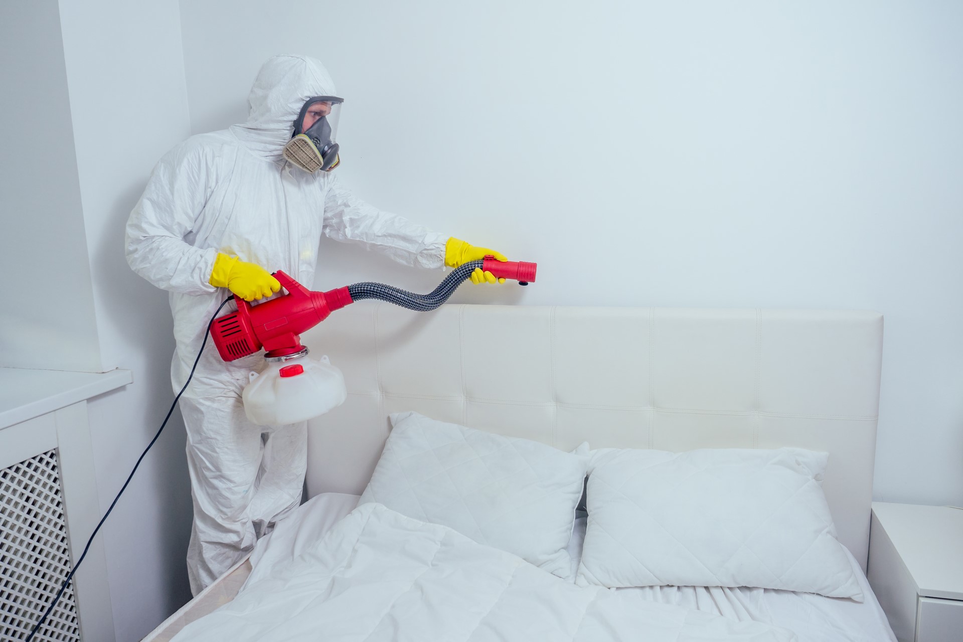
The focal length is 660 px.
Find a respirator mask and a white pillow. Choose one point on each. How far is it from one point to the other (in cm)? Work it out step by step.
Respirator mask: pixel (316, 135), depth ≈ 184.5 cm
White pillow: pixel (713, 521), depth ≈ 166.4 cm
Offset across the image ≈ 146.6 cm
Depth offset = 184.5 - 166.4 = 18.1 cm
Distance = sqrt(offset across the image^2 + depth offset^2) = sqrt(146.6^2 + 18.1^2) = 147.7 cm
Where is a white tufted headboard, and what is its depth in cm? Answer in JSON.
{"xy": [611, 383], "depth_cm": 193.4}
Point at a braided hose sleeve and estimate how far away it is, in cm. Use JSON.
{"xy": [411, 296], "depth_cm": 193.1}
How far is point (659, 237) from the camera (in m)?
1.962
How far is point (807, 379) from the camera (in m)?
1.819
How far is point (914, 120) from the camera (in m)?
1.779
